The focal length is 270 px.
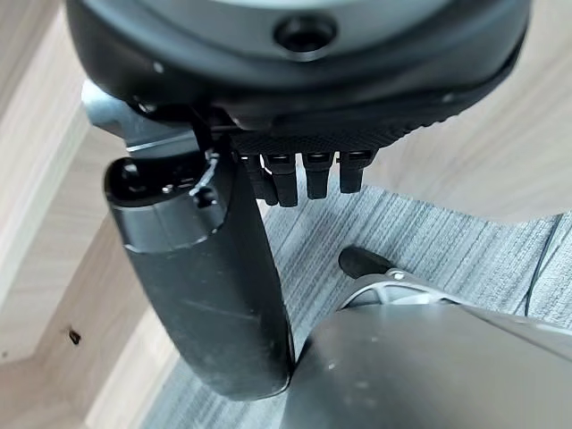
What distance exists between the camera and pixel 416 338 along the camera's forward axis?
106 millimetres

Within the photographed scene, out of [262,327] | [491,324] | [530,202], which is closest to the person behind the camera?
[262,327]

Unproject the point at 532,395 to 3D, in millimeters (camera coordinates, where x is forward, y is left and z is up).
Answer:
(73, -68, -48)

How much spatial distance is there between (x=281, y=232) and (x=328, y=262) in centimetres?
12.4

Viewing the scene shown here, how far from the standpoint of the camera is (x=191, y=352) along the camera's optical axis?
88mm

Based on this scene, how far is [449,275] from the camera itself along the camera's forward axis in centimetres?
51.4

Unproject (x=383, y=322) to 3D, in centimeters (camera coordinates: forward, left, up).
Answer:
(12.2, -4.4, -4.5)

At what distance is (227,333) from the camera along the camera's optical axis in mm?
84

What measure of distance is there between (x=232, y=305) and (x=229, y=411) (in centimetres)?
66.6

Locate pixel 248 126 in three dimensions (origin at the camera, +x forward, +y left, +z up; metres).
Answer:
(0.063, 0.009, 0.022)

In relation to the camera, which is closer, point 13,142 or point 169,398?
point 13,142

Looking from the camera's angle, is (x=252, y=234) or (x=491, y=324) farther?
(x=491, y=324)

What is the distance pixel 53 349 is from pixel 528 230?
106.1cm

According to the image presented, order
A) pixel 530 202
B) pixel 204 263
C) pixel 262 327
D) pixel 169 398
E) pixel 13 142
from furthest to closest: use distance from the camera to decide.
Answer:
1. pixel 169 398
2. pixel 530 202
3. pixel 13 142
4. pixel 262 327
5. pixel 204 263

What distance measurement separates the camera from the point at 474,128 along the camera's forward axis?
0.743ft

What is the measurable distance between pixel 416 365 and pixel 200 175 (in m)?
0.09

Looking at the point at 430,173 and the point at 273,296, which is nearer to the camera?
the point at 273,296

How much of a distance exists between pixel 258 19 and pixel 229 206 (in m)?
0.04

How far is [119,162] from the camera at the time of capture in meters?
0.07

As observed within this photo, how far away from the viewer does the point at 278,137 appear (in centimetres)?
7.2

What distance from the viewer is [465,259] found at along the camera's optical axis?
0.51m

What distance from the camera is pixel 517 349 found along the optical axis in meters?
0.09

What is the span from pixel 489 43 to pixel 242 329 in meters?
0.09
